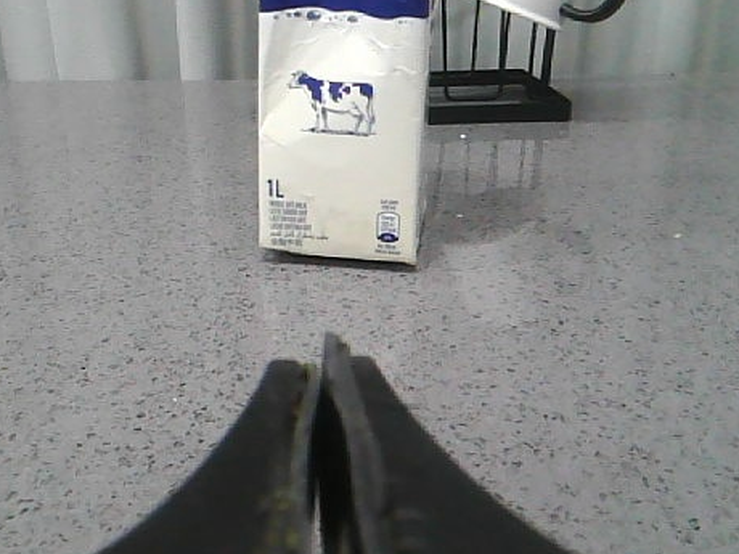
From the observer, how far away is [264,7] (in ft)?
1.072

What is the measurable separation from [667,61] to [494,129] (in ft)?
0.936

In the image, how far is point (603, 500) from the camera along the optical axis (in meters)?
0.232

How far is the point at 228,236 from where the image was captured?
0.400 m

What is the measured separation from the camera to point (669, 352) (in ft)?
0.996

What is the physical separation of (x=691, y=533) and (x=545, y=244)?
19.2 cm

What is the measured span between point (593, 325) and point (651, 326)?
0.022m

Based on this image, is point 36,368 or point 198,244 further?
point 198,244

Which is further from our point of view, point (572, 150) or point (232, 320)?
point (572, 150)

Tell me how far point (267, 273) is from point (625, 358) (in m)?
0.157

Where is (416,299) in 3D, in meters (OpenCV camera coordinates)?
(0.020, 0.009, 0.340)

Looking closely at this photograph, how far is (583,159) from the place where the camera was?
52.1 centimetres

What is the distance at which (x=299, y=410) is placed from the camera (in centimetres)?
10.0

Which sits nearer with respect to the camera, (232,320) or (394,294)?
(232,320)

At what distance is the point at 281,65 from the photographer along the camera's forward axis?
1.094 ft

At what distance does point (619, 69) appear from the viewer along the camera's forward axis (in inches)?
30.47

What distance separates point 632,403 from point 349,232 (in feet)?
0.466

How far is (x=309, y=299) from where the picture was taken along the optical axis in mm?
339

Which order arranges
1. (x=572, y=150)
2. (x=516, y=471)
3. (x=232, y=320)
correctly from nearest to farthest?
(x=516, y=471), (x=232, y=320), (x=572, y=150)

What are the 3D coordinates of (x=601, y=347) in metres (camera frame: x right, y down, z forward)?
(0.087, 0.026, 0.307)

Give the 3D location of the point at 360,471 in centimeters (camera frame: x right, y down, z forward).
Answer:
(-0.1, 2.1, 8.7)

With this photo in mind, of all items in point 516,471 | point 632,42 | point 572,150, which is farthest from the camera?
point 632,42

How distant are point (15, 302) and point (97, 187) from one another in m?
0.152
